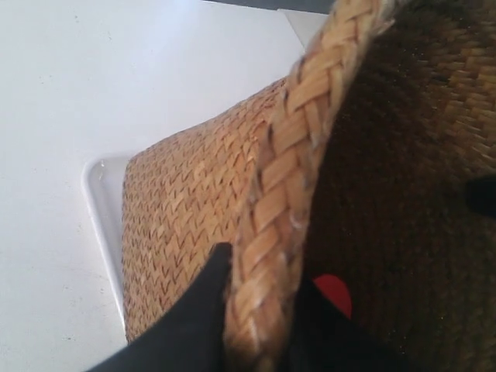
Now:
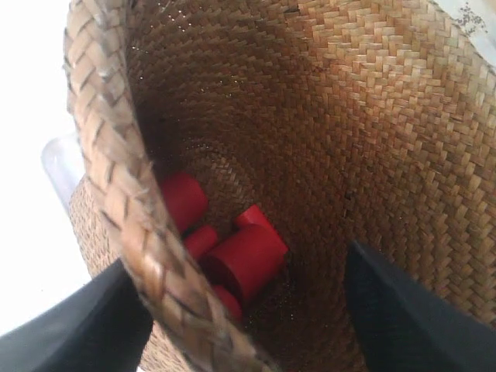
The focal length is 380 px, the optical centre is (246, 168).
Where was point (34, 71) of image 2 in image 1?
[100, 105]
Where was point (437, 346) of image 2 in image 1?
on the gripper
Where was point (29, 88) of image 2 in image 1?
[93, 117]
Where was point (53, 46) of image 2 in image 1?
[118, 87]
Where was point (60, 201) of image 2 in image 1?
[102, 215]
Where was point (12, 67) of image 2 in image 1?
[83, 98]
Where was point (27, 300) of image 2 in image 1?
[59, 294]
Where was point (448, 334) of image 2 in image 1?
on the gripper
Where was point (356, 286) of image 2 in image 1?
on the gripper
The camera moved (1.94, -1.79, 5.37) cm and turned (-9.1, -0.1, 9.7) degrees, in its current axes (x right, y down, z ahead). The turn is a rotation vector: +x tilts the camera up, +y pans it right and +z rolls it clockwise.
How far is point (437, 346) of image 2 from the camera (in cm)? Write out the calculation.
In image 1: it moves with the camera, so can't triangulate
Depth by eye: about 6.8 cm
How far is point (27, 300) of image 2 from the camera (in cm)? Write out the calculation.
In image 1: (59, 294)
Lens distortion: small
Without the rotation = (59, 294) rotated by (9.1, 0.1, -9.7) degrees = (86, 258)
Parallax in x = 86 - 27 = 59 px
Pixels from centre = 86 - 246 = -160 px
Depth = (focal length * move right - pixels from centre * move ahead) / parallax = (380 * 1.94 - (-160) * 5.37) / 59 = (737.2 - (-859.2)) / 59 = 1596.4 / 59 = 27.1 cm
